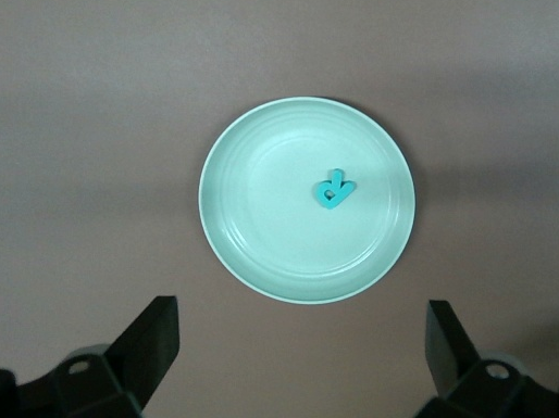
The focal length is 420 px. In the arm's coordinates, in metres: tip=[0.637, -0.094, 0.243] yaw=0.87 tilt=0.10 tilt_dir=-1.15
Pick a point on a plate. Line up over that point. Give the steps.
Plate: at (308, 198)
Where the gripper would land: (329, 183)
Gap right in the image ≈ -0.021 m
Gap up in the image ≈ -0.016 m
Image right, in the arm's axes = (cos(yaw), sin(yaw)) = (cos(0.87), sin(0.87)) = (0.645, 0.764)
Image up, in the arm's axes = (-sin(yaw), cos(yaw)) = (-0.764, 0.645)
Move = gap right × image right + gap up × image up = -0.021 × (0.645, 0.764) + (-0.016) × (-0.764, 0.645) = (-0.001, -0.026) m
Goal = tip + move = (0.637, -0.094) + (-0.001, -0.026) = (0.636, -0.120) m
Length of the move = √((-0.001)² + (-0.026)²) = 0.026 m
Lined up before moving (within 0.02 m)? 0.026 ≥ 0.02, so no
